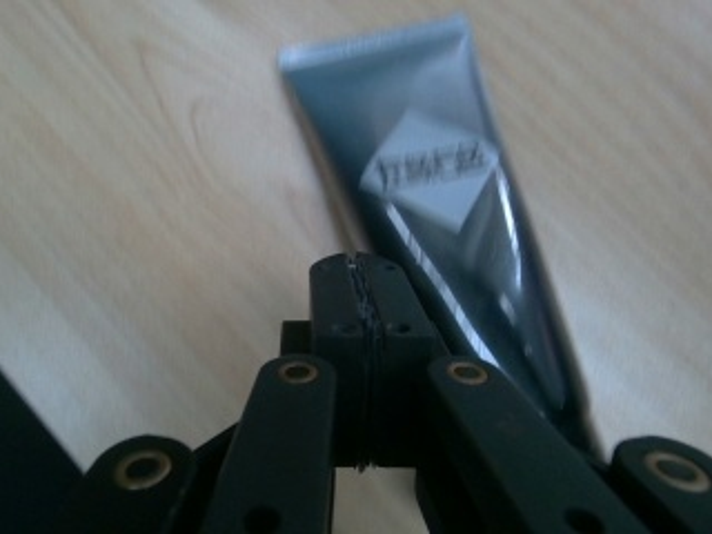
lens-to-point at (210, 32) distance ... 0.155 m.
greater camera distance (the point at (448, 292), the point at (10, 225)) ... The point at (10, 225).
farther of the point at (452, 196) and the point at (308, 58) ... The point at (308, 58).
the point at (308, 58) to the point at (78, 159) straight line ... 0.080 m.
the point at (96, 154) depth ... 0.147 m.
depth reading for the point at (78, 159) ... 0.147 m.
